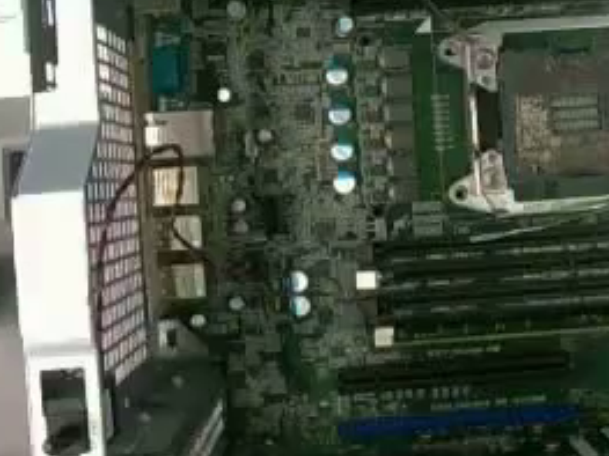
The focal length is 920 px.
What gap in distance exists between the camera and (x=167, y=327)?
337 millimetres

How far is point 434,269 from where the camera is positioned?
355 mm

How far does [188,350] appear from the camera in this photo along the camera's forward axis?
13.79 inches

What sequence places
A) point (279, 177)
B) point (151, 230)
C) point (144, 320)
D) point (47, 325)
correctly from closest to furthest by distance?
point (47, 325)
point (144, 320)
point (151, 230)
point (279, 177)

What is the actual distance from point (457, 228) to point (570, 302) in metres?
0.053

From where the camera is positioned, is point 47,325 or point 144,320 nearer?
point 47,325

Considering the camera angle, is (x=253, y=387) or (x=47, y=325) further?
(x=253, y=387)

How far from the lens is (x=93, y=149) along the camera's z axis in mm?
218

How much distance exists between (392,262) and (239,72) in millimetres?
95

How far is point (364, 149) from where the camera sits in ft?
1.166

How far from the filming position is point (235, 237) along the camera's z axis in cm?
35.8

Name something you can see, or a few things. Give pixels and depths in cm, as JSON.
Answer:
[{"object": "motherboard", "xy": [262, 267], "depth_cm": 36.0}, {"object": "socket", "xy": [570, 114], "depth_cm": 34.9}]

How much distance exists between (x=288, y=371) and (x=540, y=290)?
103 millimetres

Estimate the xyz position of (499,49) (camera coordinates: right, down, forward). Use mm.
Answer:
(76, -70, 349)

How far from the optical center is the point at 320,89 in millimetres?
356

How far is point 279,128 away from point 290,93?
0.014m

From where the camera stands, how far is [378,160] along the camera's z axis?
0.355 m

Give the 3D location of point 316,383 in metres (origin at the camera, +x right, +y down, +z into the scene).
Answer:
(0.005, 0.059, 0.362)
